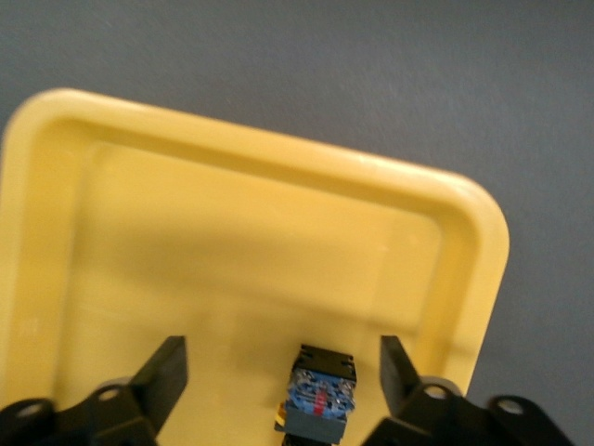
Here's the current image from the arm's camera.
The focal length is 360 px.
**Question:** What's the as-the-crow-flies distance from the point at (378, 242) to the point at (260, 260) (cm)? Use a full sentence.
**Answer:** As the crow flies, the point at (378, 242) to the point at (260, 260) is 6.9 centimeters.

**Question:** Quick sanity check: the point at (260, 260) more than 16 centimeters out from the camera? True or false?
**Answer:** True.

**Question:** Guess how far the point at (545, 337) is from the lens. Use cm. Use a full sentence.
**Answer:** Seen from the camera, the point at (545, 337) lies at a depth of 20.7 centimeters.

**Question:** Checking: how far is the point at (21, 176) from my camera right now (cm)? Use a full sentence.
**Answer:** The point at (21, 176) has a depth from the camera of 18.8 centimeters.

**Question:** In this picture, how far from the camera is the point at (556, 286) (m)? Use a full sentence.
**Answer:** The estimated depth of the point at (556, 286) from the camera is 0.203 meters.

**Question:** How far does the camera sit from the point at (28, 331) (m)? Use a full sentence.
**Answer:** Relative to the camera, the point at (28, 331) sits at a depth of 0.209 meters.

